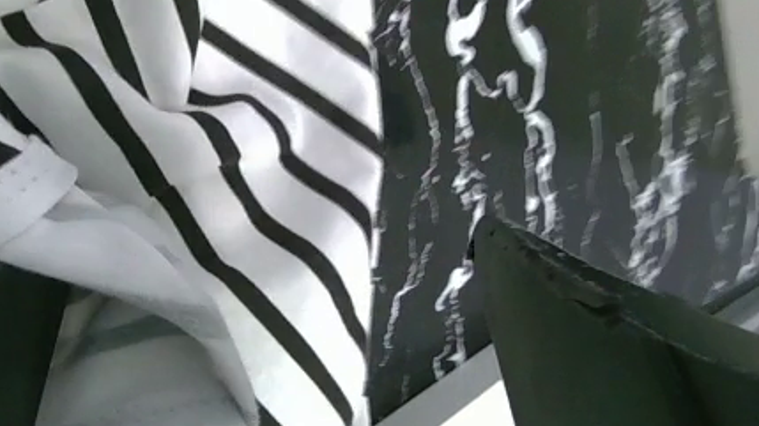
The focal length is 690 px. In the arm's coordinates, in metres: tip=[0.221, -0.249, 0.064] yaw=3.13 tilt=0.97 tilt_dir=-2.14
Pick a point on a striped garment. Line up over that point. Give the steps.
Striped garment: pixel (45, 11)
Spot straight below the gripper: (153, 197)
Offset right in the picture: about -0.040 m
Offset up in the picture: about 0.047 m
Picture right, in the arm's axes = (cos(yaw), sin(yaw)) = (cos(3.13), sin(3.13)) = (-1.000, 0.012)
Picture up, in the arm's axes = (-sin(yaw), cos(yaw)) = (-0.012, -1.000)
Move = offset right * picture right + offset up * picture up = -0.040 * (-1.000, 0.012) + 0.047 * (-0.012, -1.000) = (0.039, -0.047) m
Target = tip + move = (0.221, -0.249) + (0.039, -0.047) = (0.260, -0.296) m
Length of the move = sqrt(0.039^2 + (-0.047)^2) = 0.061 m
Lined up to begin with (within 0.02 m)? 0.061 >= 0.02, so no
